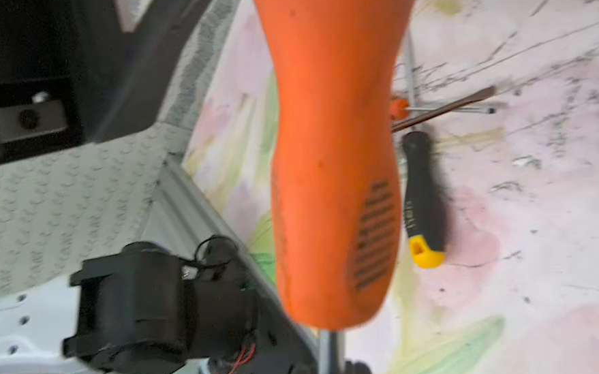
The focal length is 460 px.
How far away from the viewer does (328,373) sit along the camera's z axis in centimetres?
8.7

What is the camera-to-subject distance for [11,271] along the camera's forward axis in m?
0.64

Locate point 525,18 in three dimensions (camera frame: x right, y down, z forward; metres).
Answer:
(0.150, -0.104, 0.285)

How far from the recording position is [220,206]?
1.799 feet

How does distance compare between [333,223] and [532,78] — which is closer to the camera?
[333,223]

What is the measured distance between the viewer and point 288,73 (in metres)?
0.07

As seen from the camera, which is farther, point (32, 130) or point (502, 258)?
point (502, 258)

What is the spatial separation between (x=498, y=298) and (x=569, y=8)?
0.17 m

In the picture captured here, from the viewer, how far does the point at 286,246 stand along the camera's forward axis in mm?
74

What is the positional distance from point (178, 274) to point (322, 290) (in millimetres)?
346

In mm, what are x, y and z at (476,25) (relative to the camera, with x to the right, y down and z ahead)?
(128, -109, 312)

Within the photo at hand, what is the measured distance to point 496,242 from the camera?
0.28 metres

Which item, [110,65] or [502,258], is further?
[502,258]

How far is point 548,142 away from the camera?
0.27 metres

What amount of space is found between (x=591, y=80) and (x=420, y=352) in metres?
0.19

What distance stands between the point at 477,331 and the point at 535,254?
0.06 m

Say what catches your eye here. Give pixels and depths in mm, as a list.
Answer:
- orange screwdriver (336, 10): 61 mm

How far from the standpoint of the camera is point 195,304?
415 millimetres
